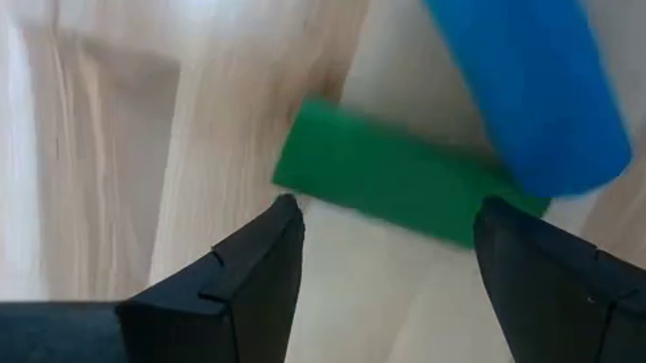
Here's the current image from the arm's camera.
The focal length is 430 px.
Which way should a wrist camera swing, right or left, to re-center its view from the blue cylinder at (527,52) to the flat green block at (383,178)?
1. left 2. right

1. left

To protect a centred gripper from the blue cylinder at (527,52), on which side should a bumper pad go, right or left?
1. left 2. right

2. right

